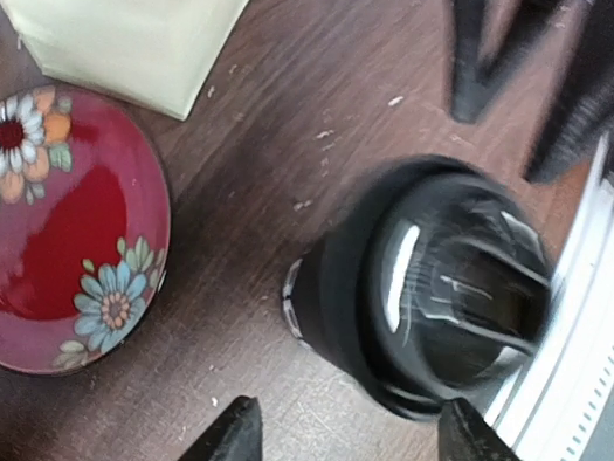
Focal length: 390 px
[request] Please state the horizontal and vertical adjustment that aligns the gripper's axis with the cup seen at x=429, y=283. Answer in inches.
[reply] 0.9 in right / 1.0 in up.
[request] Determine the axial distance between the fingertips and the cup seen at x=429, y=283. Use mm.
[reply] 27 mm.
